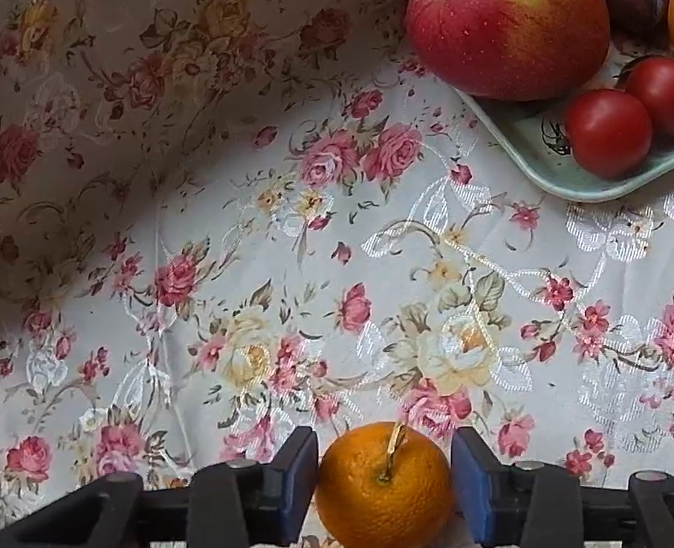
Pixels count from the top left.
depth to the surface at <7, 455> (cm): 22.1
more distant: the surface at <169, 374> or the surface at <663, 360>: surface at <169, 374>
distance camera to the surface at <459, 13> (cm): 17.3
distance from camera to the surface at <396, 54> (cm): 25.8
